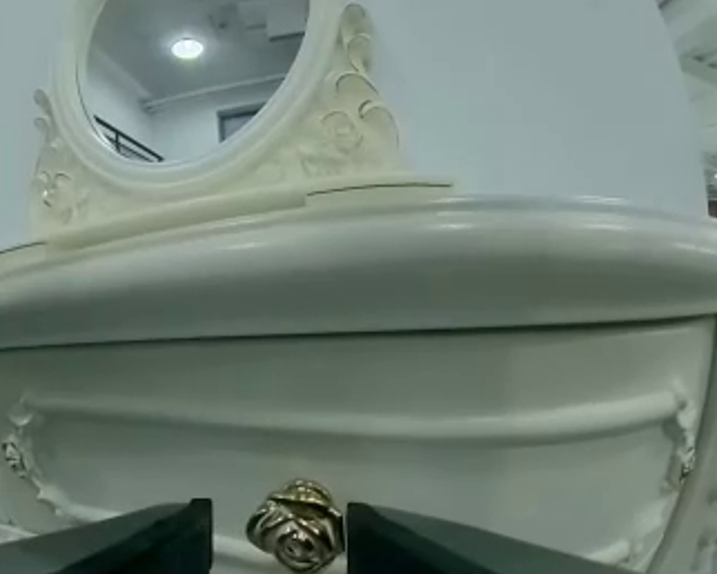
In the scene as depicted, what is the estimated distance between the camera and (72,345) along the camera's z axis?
9.1 cm

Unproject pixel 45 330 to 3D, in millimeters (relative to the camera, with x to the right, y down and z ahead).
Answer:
(-107, 12, 83)

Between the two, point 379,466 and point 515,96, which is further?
point 515,96

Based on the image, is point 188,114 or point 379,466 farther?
point 188,114

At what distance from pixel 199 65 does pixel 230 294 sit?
62.1 cm

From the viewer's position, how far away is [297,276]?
0.250 ft

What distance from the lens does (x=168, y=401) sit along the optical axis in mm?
92

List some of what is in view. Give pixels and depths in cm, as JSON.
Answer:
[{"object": "brass rose-shaped knob", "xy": [297, 526], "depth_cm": 8.3}]

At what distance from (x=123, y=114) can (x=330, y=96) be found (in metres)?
0.370

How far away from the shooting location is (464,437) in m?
0.089

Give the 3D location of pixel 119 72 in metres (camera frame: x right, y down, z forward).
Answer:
(-0.412, -0.426, 0.479)

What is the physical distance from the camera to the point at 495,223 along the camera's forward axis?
0.076m

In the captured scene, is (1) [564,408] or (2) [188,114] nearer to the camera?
(1) [564,408]

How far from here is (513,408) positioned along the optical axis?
0.289ft

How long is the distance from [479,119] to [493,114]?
2.6cm

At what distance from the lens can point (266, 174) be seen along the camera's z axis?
1.541 feet

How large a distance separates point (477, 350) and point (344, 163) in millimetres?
433

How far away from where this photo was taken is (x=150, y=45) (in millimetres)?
486
